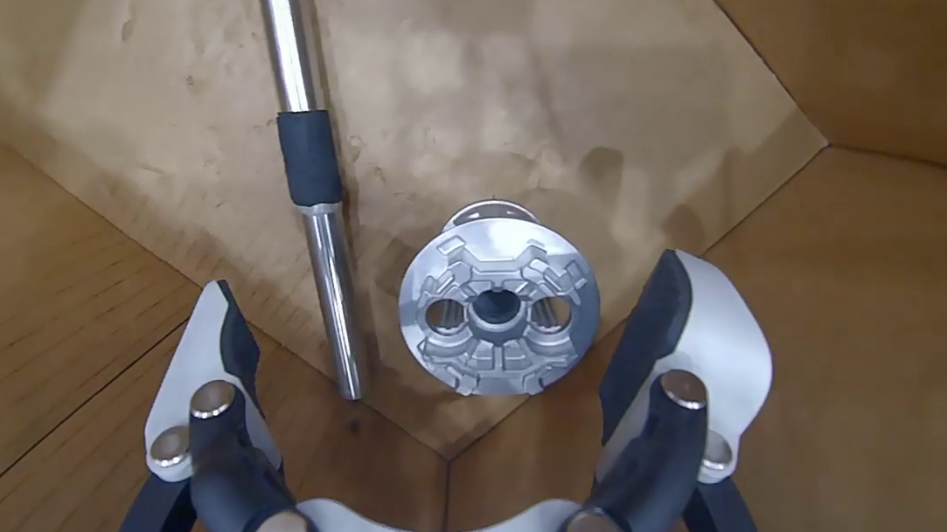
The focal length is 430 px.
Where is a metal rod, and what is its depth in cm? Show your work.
Location: (295, 65)
Edge pixels: (277, 90), (323, 83)
Apparent span = √((323 − 277)² + (90 − 83)²) = 47 px
Physical span ≈ 1.6 cm
Distance = focal length × physical span ÷ apparent span = 430 × 1.6 ÷ 47 = 14.6 cm
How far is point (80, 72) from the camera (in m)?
0.164
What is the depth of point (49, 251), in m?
0.163
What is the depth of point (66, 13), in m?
0.156
